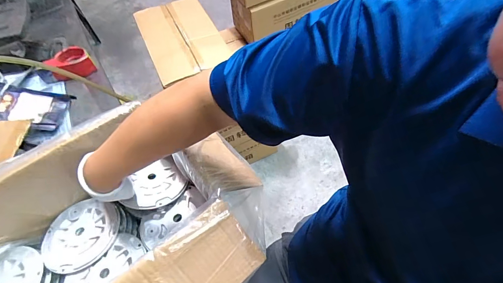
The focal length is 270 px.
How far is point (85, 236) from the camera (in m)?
0.501
